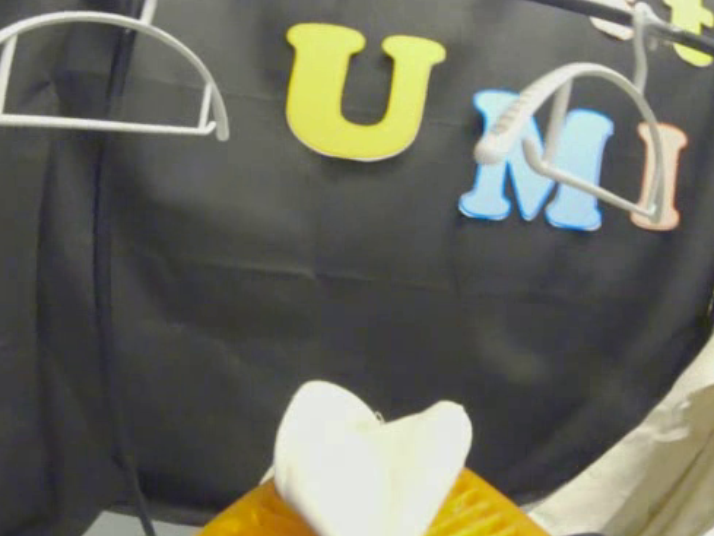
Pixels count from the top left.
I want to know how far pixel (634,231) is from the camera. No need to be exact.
39 inches

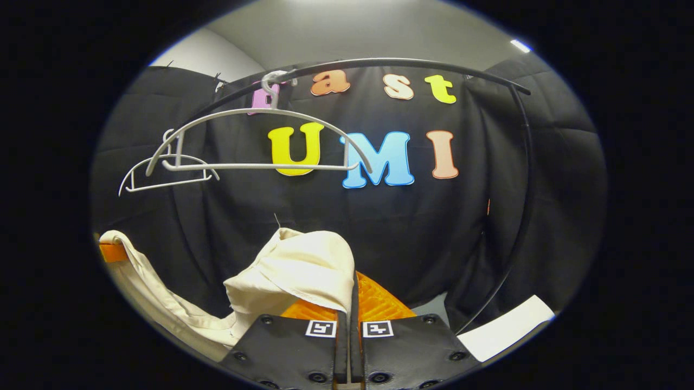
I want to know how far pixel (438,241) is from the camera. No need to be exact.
38 inches

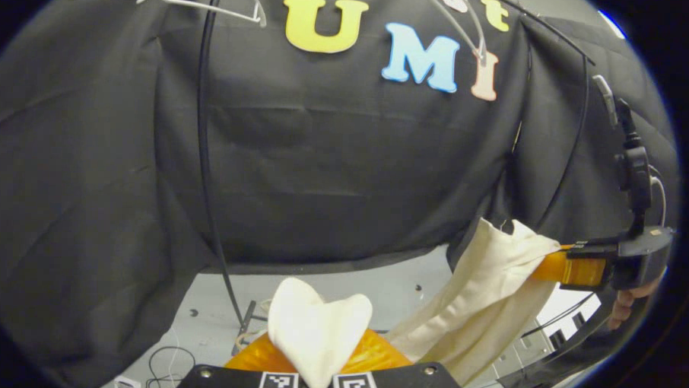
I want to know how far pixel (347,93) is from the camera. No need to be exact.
35 inches

